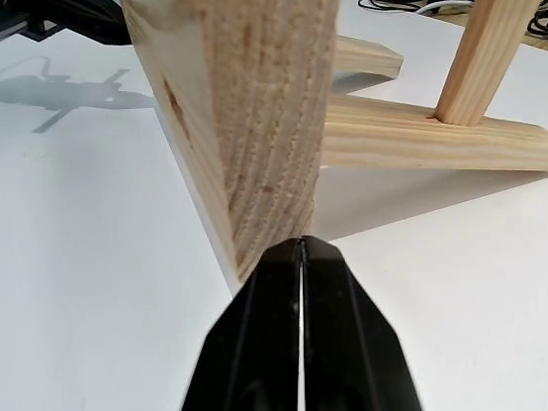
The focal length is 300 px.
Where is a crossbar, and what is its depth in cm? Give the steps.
Pixel: (489, 39)
Edges: (464, 32), (514, 54)
Size in pixels = √((514 − 464)² + (54 − 32)²) = 55 px
True size ≈ 2.6 cm
Distance from the camera = focal length × true size ÷ size in pixels = 300 × 2.6 ÷ 55 = 14.2 cm
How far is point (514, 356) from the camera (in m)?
0.130
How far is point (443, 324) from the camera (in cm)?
14.0
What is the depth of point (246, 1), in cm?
6.9
